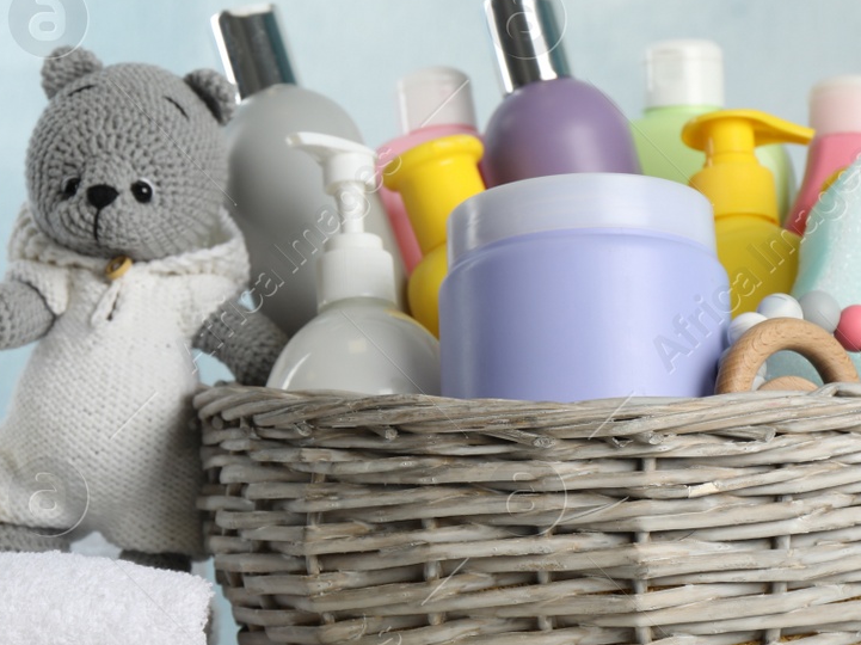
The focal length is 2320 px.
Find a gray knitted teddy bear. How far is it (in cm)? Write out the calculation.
Pixel: (116, 312)
Endpoints: (90, 529), (143, 67)
Apparent span = √((143 - 90)² + (529 - 67)²) = 465 px
Actual span ≈ 15.9 cm
Depth = focal length · actual span / apparent span = 2320 · 15.9 / 465 = 79.3 cm
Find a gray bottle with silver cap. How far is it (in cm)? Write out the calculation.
Pixel: (277, 169)
Endpoints: (254, 7), (307, 321)
Apparent span = √((307 - 254)² + (321 - 7)²) = 318 px
Actual span ≈ 11.7 cm
Depth = focal length · actual span / apparent span = 2320 · 11.7 / 318 = 85.4 cm
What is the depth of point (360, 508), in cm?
69.1
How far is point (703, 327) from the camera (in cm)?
70.1
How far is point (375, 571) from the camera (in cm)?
69.5
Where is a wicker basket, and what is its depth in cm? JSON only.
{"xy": [663, 579], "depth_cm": 66.1}
